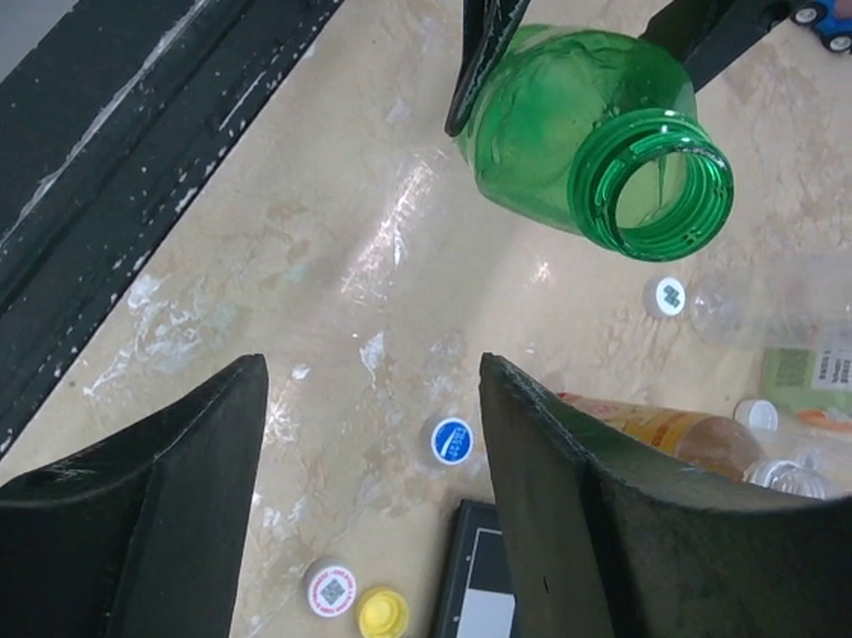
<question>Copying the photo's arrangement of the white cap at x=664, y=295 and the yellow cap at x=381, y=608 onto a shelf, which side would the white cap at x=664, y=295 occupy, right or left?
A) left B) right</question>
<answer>B)</answer>
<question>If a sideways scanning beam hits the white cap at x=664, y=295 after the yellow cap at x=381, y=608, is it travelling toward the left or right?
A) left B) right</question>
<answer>B)</answer>
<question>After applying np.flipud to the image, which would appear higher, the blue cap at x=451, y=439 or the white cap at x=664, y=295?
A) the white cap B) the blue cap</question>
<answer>B)</answer>
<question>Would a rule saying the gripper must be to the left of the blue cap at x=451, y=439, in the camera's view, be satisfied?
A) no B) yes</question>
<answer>B)</answer>
